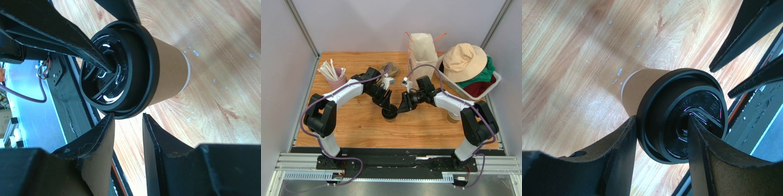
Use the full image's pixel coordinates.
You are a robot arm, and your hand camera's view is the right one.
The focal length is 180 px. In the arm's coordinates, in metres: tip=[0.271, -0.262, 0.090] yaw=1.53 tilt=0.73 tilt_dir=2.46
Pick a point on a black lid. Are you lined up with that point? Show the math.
Black lid: pixel (670, 102)
Spot straight below the gripper: (661, 122)
Offset right in the image ~ -0.003 m
Offset up in the image ~ 0.023 m
Image right, in the arm's axes = (cos(yaw), sin(yaw)) = (cos(1.53), sin(1.53)) = (0.041, 0.999)
Image up, in the arm's axes = (-sin(yaw), cos(yaw)) = (-0.999, 0.041)
Move = offset right * image right + offset up * image up = -0.003 * (0.041, 0.999) + 0.023 * (-0.999, 0.041) = (-0.023, -0.002) m
New position = tip + move = (0.271, -0.262) + (-0.023, -0.002) = (0.248, -0.264) m
Distance to move = sqrt((-0.023)**2 + (-0.002)**2) = 0.023 m
Lined up (within 0.02 m)? 0.023 >= 0.02, so no
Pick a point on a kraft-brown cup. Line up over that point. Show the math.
Kraft-brown cup: pixel (640, 87)
Spot straight below the gripper: (661, 122)
Offset right in the image ~ -0.007 m
Offset up in the image ~ 0.023 m
Image right, in the arm's axes = (cos(yaw), sin(yaw)) = (cos(1.53), sin(1.53)) = (0.041, 0.999)
Image up, in the arm's axes = (-sin(yaw), cos(yaw)) = (-0.999, 0.041)
Move = offset right * image right + offset up * image up = -0.007 * (0.041, 0.999) + 0.023 * (-0.999, 0.041) = (-0.023, -0.006) m
New position = tip + move = (0.271, -0.262) + (-0.023, -0.006) = (0.248, -0.268) m
Distance to move = sqrt((-0.023)**2 + (-0.006)**2) = 0.024 m
Lined up to begin with (within 0.02 m)? 0.024 >= 0.02, so no
